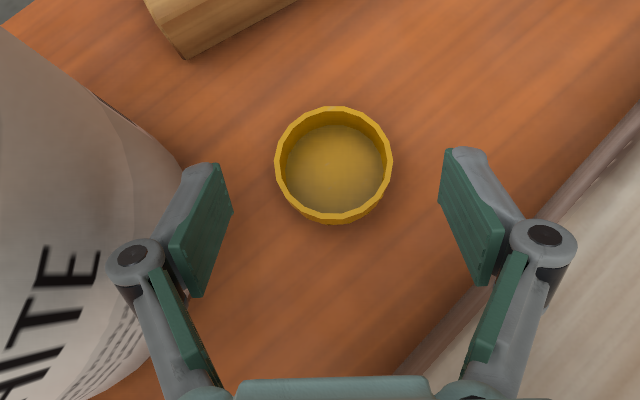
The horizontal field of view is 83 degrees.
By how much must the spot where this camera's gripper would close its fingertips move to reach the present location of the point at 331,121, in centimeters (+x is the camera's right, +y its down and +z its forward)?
(0.2, -4.2, 7.7)

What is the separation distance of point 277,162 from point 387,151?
0.059 metres

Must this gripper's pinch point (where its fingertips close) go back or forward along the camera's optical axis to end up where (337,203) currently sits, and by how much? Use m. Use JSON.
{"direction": "forward", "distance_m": 0.072}

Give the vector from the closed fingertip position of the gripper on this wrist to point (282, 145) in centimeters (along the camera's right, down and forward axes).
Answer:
(-2.5, -2.6, 6.2)

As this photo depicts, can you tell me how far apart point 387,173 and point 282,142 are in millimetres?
59

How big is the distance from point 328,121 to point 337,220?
6.1 centimetres

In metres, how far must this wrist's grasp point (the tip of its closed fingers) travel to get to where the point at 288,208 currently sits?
0.082

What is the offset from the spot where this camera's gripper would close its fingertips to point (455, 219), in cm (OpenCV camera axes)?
(4.1, 1.1, -1.3)

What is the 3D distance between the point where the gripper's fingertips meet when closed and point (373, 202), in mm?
57

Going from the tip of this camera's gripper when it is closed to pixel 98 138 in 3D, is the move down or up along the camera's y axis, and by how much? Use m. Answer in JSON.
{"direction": "up", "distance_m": 0.019}

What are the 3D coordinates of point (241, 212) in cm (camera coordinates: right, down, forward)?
(-4.7, 0.7, 21.6)

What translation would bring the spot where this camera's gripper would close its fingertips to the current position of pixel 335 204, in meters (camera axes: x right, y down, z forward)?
(0.004, 0.006, 0.072)

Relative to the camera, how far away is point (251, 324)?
202 millimetres

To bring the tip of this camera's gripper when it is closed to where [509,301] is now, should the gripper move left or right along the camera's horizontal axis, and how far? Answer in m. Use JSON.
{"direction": "right", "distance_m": 0.037}

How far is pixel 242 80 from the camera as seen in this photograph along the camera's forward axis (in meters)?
0.233

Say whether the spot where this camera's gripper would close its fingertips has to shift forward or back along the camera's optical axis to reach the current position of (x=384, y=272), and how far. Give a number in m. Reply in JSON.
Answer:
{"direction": "forward", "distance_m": 0.067}

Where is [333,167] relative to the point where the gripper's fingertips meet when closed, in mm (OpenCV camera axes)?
(3, -15, 77)

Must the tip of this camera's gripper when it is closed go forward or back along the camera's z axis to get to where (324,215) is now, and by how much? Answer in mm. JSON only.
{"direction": "forward", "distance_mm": 52}

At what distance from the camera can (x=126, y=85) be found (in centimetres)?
23.8

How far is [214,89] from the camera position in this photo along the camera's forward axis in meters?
0.233
